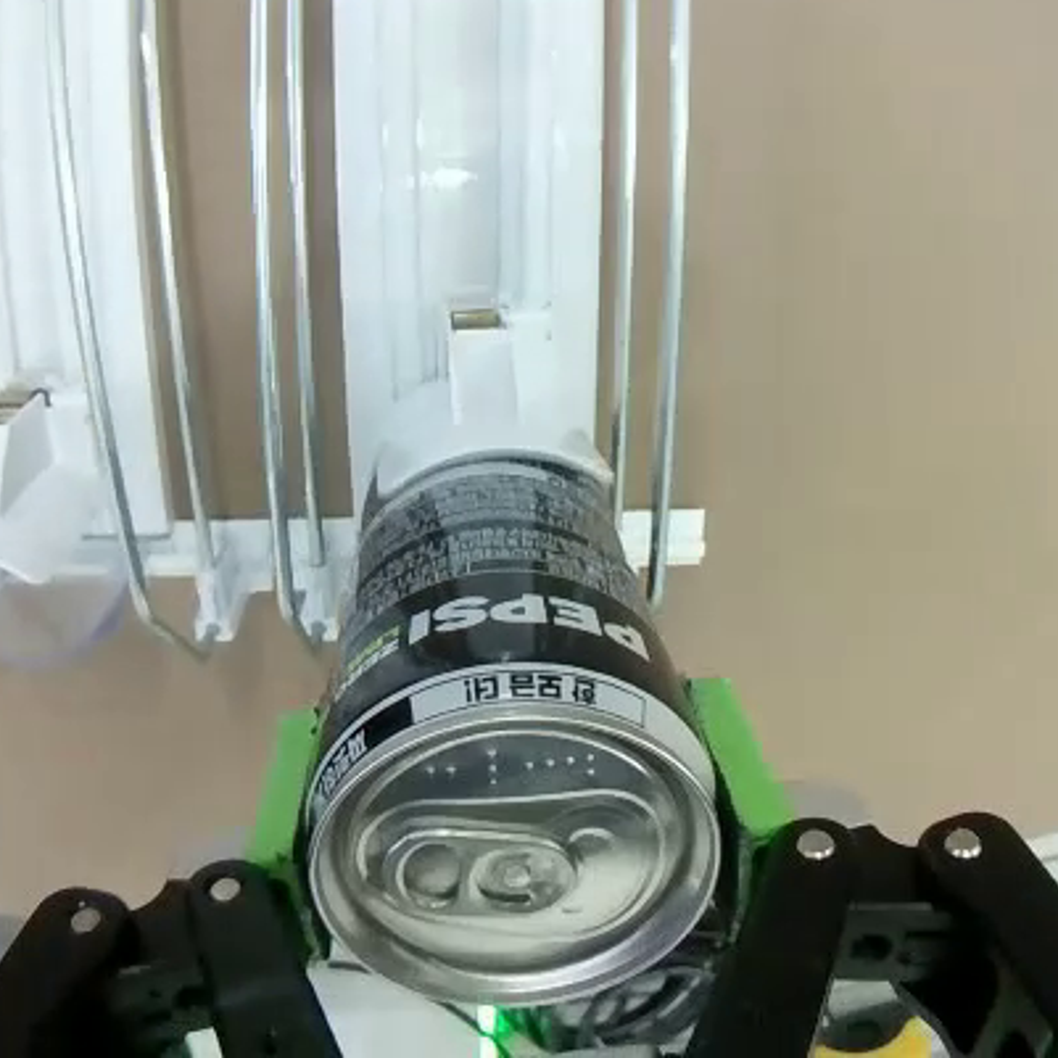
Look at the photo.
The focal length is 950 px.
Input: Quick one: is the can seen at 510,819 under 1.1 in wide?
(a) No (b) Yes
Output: (a)
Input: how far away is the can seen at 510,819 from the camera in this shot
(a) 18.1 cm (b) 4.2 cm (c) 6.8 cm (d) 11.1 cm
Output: (d)
